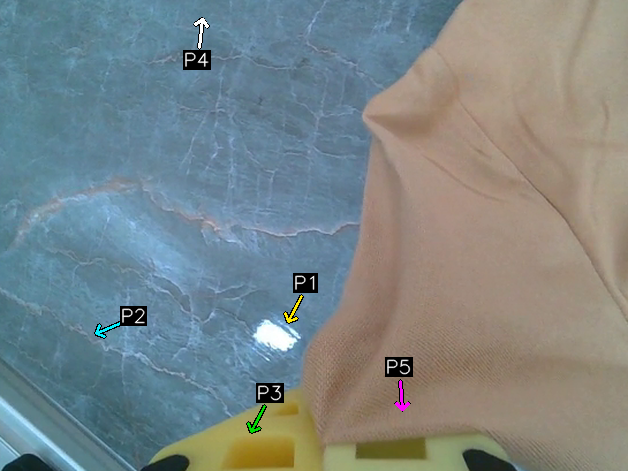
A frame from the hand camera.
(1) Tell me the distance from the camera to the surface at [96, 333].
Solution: 22.0 cm
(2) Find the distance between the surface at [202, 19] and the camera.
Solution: 19.6 cm
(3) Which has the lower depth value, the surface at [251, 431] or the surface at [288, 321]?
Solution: the surface at [251, 431]
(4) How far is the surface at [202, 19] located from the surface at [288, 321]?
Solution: 13.6 cm
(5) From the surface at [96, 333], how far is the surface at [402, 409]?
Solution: 18.9 cm
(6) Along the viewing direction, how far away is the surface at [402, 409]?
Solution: 7.5 cm
